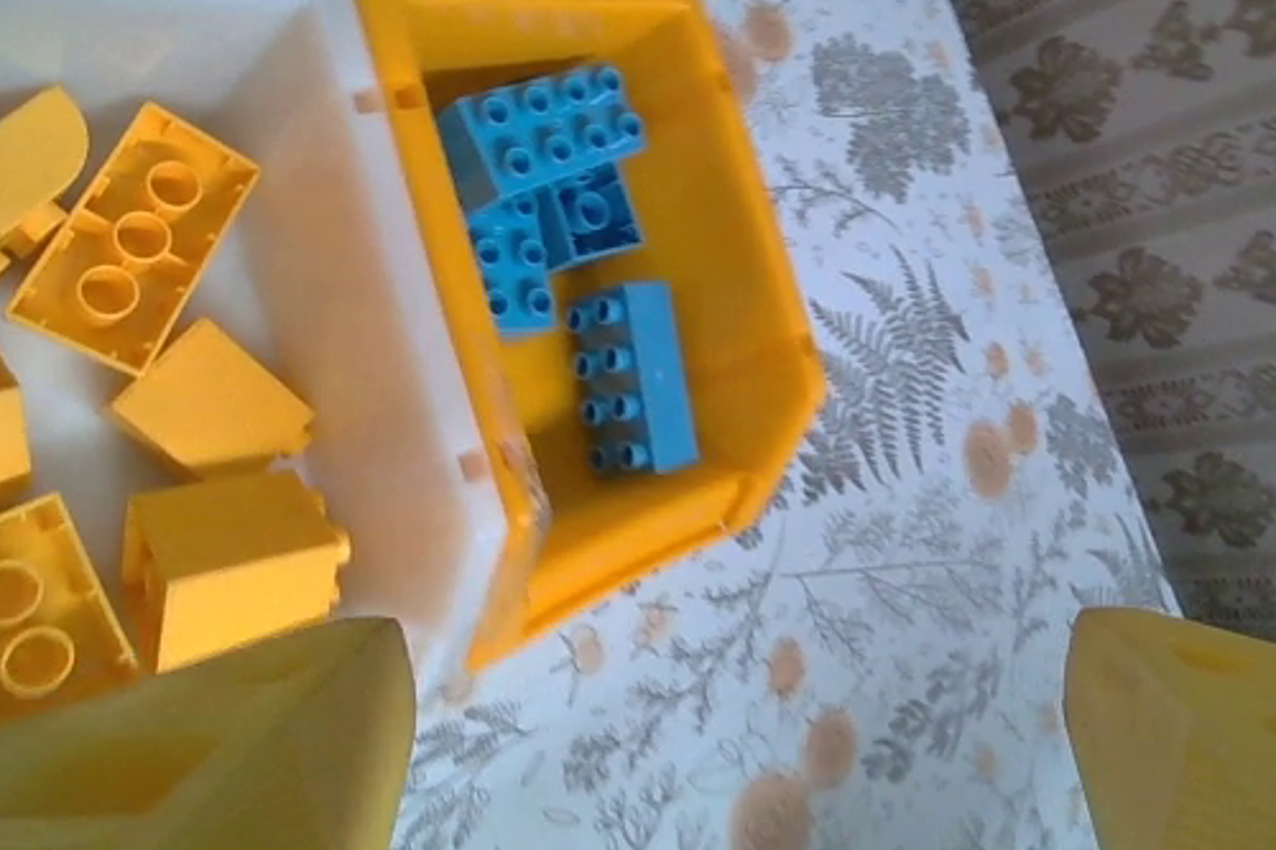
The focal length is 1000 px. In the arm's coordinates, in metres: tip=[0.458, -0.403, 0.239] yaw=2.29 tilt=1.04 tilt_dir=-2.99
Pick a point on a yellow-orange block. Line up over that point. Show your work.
Yellow-orange block: pixel (233, 560)
Where the gripper would land: (146, 670)
Gap right in the picture: about 0.003 m
Gap up in the picture: about 0.023 m
Picture right, in the arm's axes = (cos(yaw), sin(yaw)) = (cos(2.29), sin(2.29)) = (-0.659, 0.752)
Picture up, in the arm's axes = (-sin(yaw), cos(yaw)) = (-0.752, -0.659)
Move = gap right * picture right + gap up * picture up = 0.003 * (-0.659, 0.752) + 0.023 * (-0.752, -0.659) = (-0.019, -0.013) m
Goal = tip + move = (0.458, -0.403) + (-0.019, -0.013) = (0.439, -0.416) m
Distance to move = sqrt((-0.019)^2 + (-0.013)^2) = 0.023 m
Lined up to begin with (within 0.02 m)? 0.023 >= 0.02, so no
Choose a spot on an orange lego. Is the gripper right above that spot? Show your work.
Orange lego: pixel (108, 289)
Where the gripper would land: (146, 670)
Gap right in the picture: about -0.029 m
Gap up in the picture: about 0.087 m
Picture right, in the arm's axes = (cos(yaw), sin(yaw)) = (cos(2.29), sin(2.29)) = (-0.659, 0.752)
Picture up, in the arm's axes = (-sin(yaw), cos(yaw)) = (-0.752, -0.659)
Move = gap right * picture right + gap up * picture up = -0.029 * (-0.659, 0.752) + 0.087 * (-0.752, -0.659) = (-0.046, -0.079) m
Goal = tip + move = (0.458, -0.403) + (-0.046, -0.079) = (0.412, -0.482) m
Distance to move = sqrt((-0.046)^2 + (-0.079)^2) = 0.091 m
Lined up (within 0.02 m)? 0.091 >= 0.02, so no
